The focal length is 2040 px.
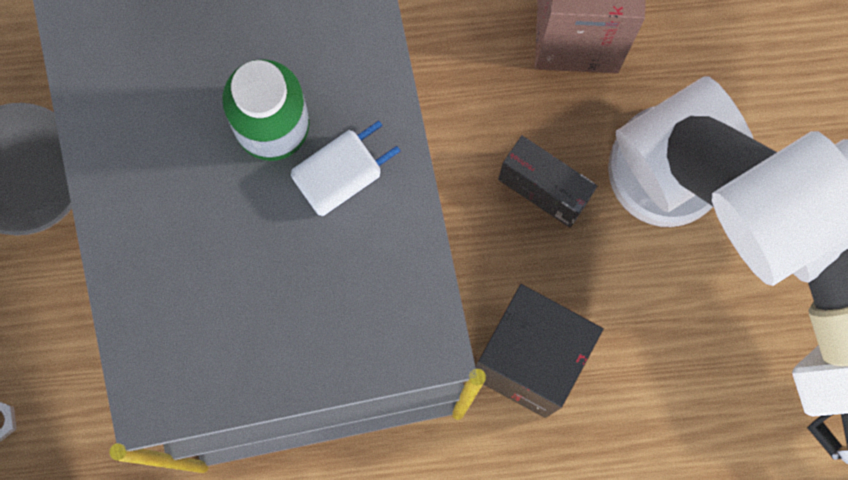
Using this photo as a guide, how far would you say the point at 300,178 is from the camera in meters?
1.221

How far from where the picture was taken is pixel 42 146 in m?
1.751

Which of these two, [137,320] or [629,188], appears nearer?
[137,320]

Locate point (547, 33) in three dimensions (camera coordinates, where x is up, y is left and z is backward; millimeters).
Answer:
(165, -99, -1631)

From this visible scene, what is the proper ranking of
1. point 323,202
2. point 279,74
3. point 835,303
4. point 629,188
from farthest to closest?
point 629,188, point 835,303, point 323,202, point 279,74

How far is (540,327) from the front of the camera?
60.84 inches

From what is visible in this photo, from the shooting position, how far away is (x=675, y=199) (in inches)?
63.46

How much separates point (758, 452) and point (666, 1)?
0.398 m

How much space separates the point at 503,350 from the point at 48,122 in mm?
462

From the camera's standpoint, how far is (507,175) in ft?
5.596

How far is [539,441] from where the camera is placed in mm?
1727

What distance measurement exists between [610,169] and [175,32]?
0.578 metres

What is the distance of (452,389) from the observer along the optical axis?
1472 mm

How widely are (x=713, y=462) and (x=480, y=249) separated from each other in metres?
0.268

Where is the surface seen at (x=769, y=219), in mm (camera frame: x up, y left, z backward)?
(14, -238, -1404)

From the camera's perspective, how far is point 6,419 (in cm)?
170.9

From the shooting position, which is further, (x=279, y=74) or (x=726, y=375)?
(x=726, y=375)

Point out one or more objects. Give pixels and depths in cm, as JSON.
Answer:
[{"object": "plug", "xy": [339, 170], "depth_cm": 122.2}, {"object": "box", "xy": [546, 181], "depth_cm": 166.4}]
